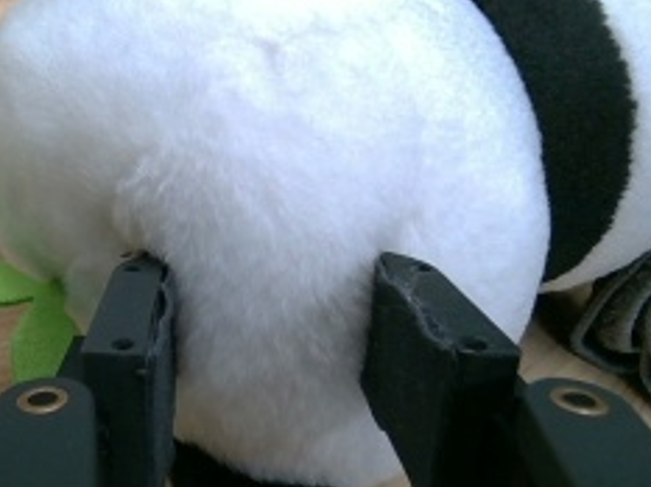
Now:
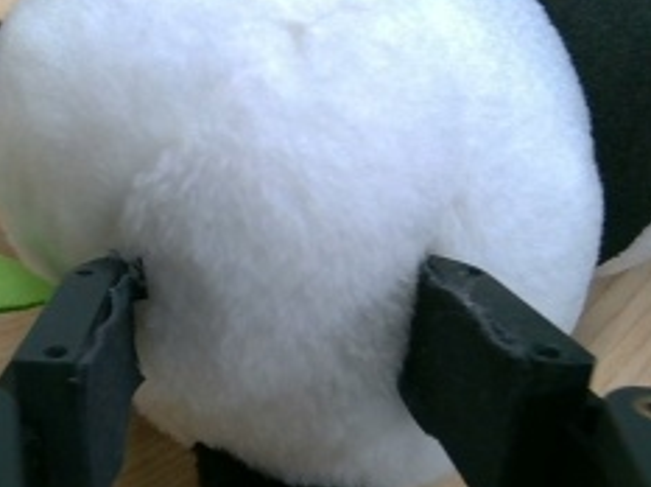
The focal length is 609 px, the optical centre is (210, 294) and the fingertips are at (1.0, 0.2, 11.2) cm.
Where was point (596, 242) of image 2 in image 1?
[542, 257]
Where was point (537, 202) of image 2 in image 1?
[486, 219]
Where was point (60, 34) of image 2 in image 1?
[48, 46]
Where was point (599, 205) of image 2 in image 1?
[545, 223]
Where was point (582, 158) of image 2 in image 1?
[529, 179]
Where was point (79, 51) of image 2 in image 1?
[66, 62]
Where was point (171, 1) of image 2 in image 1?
[153, 17]
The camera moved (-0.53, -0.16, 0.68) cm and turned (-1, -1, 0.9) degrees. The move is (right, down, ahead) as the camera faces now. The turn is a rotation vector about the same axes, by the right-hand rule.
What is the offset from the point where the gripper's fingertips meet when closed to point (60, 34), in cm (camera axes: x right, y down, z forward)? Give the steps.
Same point in image 1: (48, 46)
Lens distortion: small
With the camera's turn undone = (48, 46) rotated by (1, 1, -0.9) degrees = (54, 37)
Shift in x = 54 - 60 = -6 px, too small to triangulate
Depth ≈ 9.8 cm
Right of the camera = (x - centre x) * depth / focal length = (60 - 210) * 9.8 / 609 = -2.4 cm
Down from the camera = (y - centre y) * depth / focal length = (34 - 294) * 9.8 / 609 = -4.2 cm
From the fingertips = (right, down, depth) - fingertips = (-2.4, -4.2, 9.8) - (1.0, 0.2, 11.2) = (-3.4, -4.4, -1.4) cm
Would closing now pinch that exact spot? no
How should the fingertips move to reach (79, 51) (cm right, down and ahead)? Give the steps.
Same point in image 1: (66, 62)
Lens distortion: too large to triangulate
Depth ≈ 9.6 cm
Right of the camera = (x - centre x) * depth / focal length = (79 - 210) * 9.6 / 609 = -2.1 cm
Down from the camera = (y - centre y) * depth / focal length = (51 - 294) * 9.6 / 609 = -3.8 cm
From the fingertips = (right, down, depth) - fingertips = (-2.1, -3.8, 9.6) - (1.0, 0.2, 11.2) = (-3.1, -4.0, -1.6) cm
Would closing now pinch that exact spot? no
